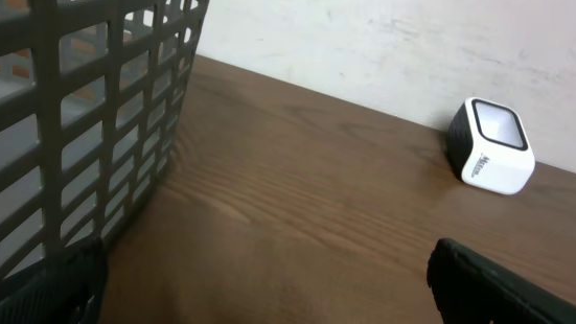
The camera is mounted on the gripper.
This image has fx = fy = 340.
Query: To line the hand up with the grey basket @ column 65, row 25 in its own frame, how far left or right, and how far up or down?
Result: 2.5 in to the left, 2.2 in up
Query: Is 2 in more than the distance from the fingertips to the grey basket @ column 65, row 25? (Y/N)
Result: N
